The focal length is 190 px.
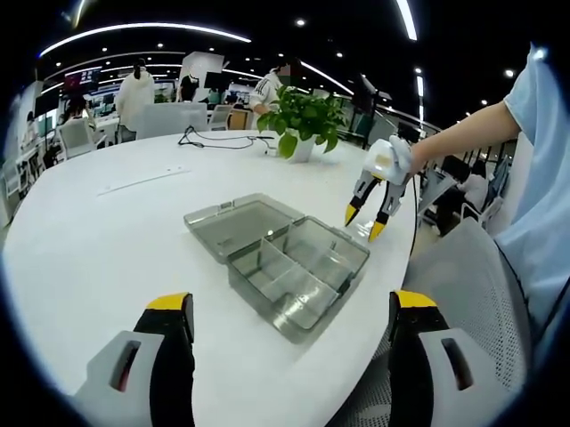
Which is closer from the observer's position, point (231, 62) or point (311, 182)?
point (311, 182)

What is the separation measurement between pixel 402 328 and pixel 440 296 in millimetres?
230

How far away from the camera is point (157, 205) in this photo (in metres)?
0.30

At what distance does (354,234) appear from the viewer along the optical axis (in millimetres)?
366

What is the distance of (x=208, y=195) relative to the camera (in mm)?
379

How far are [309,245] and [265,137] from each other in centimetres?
91.9

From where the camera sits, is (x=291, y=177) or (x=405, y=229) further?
(x=291, y=177)

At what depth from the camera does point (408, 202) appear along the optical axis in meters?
0.64

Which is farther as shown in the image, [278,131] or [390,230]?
[278,131]

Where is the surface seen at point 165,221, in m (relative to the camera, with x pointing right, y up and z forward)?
(-0.214, -0.016, 0.273)

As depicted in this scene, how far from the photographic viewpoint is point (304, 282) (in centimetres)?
23.8

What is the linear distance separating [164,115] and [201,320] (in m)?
1.14

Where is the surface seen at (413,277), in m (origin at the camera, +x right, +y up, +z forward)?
(0.237, -0.124, 0.287)

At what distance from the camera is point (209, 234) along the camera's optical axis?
0.24m

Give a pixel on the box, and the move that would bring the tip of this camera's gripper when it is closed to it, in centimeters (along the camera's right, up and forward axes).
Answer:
(298, 272), offset (0.9, -2.5, 13.6)

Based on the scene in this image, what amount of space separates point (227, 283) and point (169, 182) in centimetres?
32.4

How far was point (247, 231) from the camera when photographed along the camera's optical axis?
26.3 centimetres

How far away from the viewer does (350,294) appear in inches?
9.21
